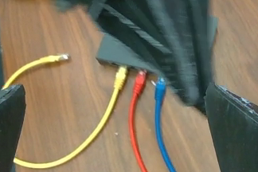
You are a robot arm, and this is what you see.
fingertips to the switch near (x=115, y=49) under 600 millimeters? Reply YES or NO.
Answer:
YES.
